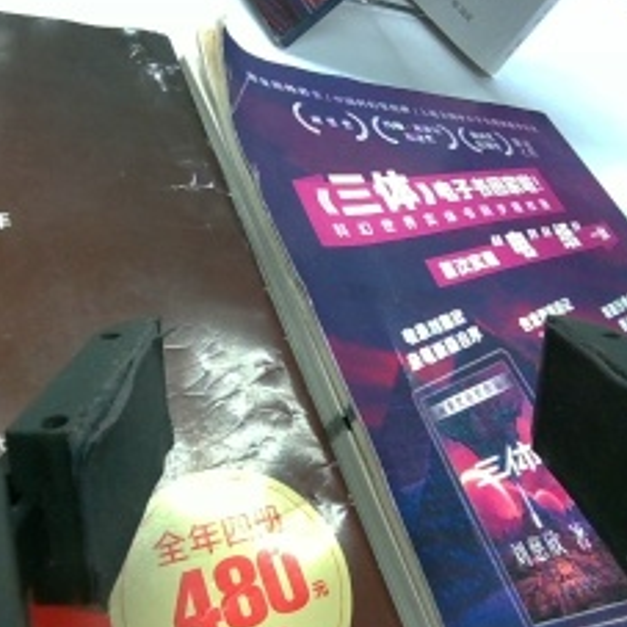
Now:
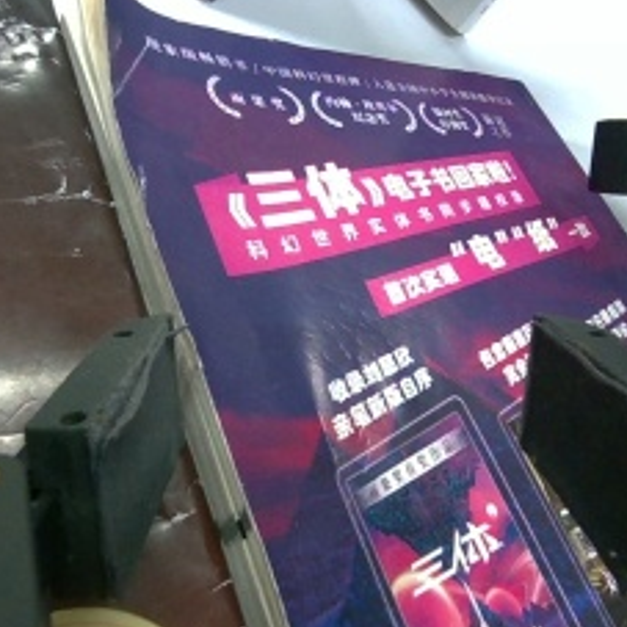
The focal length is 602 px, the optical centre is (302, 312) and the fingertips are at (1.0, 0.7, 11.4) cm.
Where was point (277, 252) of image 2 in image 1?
[356, 233]
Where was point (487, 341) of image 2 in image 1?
[525, 311]
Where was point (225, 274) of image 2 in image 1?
[320, 246]
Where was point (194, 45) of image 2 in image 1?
[281, 79]
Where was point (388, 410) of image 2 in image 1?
[448, 354]
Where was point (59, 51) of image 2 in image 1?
[180, 81]
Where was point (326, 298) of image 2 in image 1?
[395, 269]
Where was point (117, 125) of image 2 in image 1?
[235, 135]
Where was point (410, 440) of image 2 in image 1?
[467, 377]
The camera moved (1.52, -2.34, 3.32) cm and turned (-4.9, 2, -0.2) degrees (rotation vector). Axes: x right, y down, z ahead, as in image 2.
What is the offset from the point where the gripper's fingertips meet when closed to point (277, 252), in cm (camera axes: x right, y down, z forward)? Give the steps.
Same point in image 1: (356, 233)
Lens distortion: small
Corrected for the turn = (356, 233) rotated by (4.9, -2, 0.2) degrees = (336, 180)
Disparity in y = 180 - 252 = -72 px
Pixels from centre = 180 - 312 = -132 px
Depth = (focal length * move down - pixels from centre * move ahead) / disparity = (602 * (-2.34) - (-132) * 3.32) / (-72) = (-1408.68 - (-438.24)) / (-72) = -970.44 / (-72) = 13.5 cm
Right of the camera = (x - centre x) * depth / focal length = (277 - 302) * 13.5 / 602 = -0.6 cm
Down from the camera = (y - centre y) * depth / focal length = (252 - 312) * 13.5 / 602 = -1.3 cm
From the fingertips = (right, down, depth) - fingertips = (-0.6, -1.3, 13.5) - (1.0, 0.7, 11.4) = (-1.6, -2.0, 2.1) cm
Would closing now pinch that exact spot? no
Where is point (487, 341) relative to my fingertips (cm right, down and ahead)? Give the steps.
Same point in image 1: (525, 311)
Lens distortion: small
Corrected for the turn = (525, 311) rotated by (4.9, -2, 0.2) degrees = (502, 260)
Disparity in y = 260 - 341 = -81 px
Pixels from centre = 260 - 312 = -52 px
Depth = (focal length * move down - pixels from centre * move ahead) / disparity = (602 * (-2.34) - (-52) * 3.32) / (-81) = (-1408.68 - (-172.64)) / (-81) = -1236.04 / (-81) = 15.3 cm
Right of the camera = (x - centre x) * depth / focal length = (487 - 302) * 15.3 / 602 = 4.7 cm
Down from the camera = (y - centre y) * depth / focal length = (341 - 312) * 15.3 / 602 = 0.7 cm
From the fingertips = (right, down, depth) - fingertips = (4.7, 0.7, 15.3) - (1.0, 0.7, 11.4) = (3.7, 0.0, 3.9) cm
Would closing now pinch that exact spot? no
